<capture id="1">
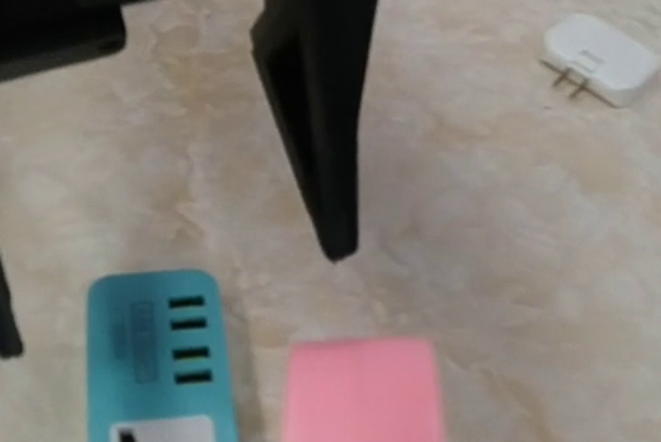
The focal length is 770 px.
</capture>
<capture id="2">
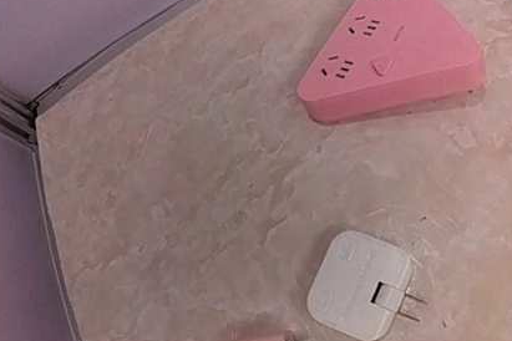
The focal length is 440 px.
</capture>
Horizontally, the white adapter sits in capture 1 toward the right.
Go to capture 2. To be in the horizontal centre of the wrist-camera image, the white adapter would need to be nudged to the left.
